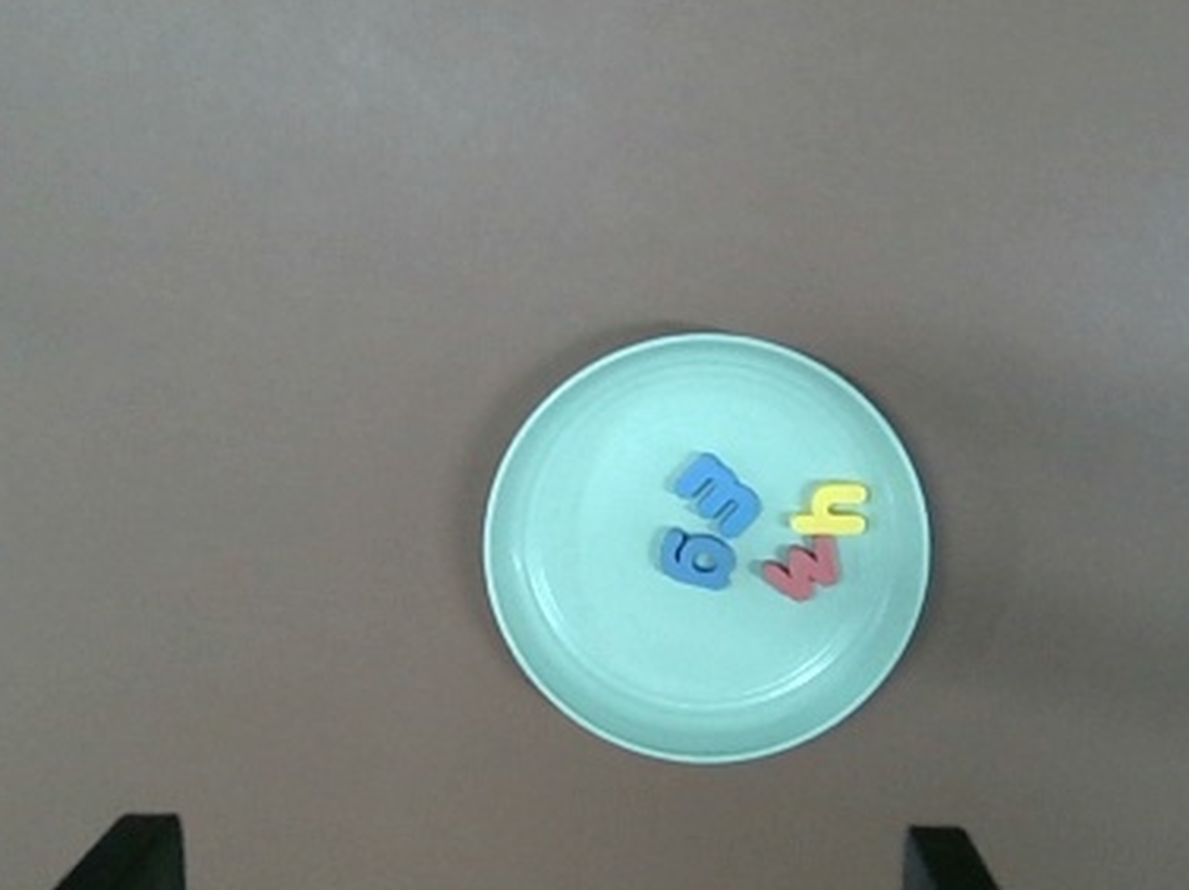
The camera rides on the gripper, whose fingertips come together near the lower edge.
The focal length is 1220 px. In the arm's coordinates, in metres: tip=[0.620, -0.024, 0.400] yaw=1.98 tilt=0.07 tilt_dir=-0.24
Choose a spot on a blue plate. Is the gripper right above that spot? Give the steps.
Blue plate: at (646, 614)
Where the gripper would land: (639, 433)
Error right in the image ≈ 0.002 m
Error up in the image ≈ -0.087 m
Image right, in the arm's axes = (cos(yaw), sin(yaw)) = (cos(1.98), sin(1.98)) = (-0.398, 0.917)
Image up, in the arm's axes = (-sin(yaw), cos(yaw)) = (-0.917, -0.398)
Move = error right × image right + error up × image up = 0.002 × (-0.398, 0.917) + (-0.087) × (-0.917, -0.398) = (0.079, 0.036) m
Goal = tip + move = (0.620, -0.024) + (0.079, 0.036) = (0.699, 0.012) m
Distance to move = √(0.079² + 0.036²) = 0.087 m
Lined up (within 0.02 m)? 0.087 ≥ 0.02, so no
